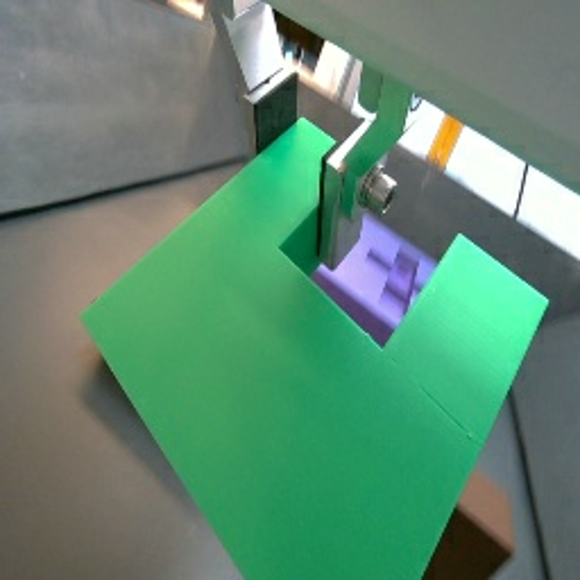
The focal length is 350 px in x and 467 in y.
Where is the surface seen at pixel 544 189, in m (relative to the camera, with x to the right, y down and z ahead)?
(0.452, -0.130, 0.606)

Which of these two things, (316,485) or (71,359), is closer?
(316,485)

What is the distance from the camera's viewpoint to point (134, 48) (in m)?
0.504

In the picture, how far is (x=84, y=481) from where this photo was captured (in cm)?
21.6

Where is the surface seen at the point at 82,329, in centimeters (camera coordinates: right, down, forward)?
(-16.6, 2.5, 29.0)

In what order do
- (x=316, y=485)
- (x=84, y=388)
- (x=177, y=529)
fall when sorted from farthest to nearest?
(x=84, y=388) > (x=177, y=529) > (x=316, y=485)

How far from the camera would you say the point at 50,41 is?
399 millimetres

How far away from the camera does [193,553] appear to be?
21.3cm

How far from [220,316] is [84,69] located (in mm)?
448

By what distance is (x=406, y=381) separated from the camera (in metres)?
0.093

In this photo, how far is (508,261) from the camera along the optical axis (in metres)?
0.589

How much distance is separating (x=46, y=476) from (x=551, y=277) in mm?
682

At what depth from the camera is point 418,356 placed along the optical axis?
3.81 inches

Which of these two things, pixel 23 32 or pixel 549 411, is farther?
pixel 549 411

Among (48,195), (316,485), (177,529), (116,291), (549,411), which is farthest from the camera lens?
(549,411)

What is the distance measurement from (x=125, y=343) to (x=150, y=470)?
0.540 feet

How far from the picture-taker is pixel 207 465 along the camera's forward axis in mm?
86

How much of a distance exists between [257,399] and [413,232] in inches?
24.16

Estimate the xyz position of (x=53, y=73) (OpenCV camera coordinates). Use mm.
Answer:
(-260, -183, 394)

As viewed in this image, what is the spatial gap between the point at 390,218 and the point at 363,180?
22.80 inches

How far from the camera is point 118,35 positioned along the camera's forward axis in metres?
0.482

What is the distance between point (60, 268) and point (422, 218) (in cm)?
55.9

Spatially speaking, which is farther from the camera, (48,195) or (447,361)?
(48,195)
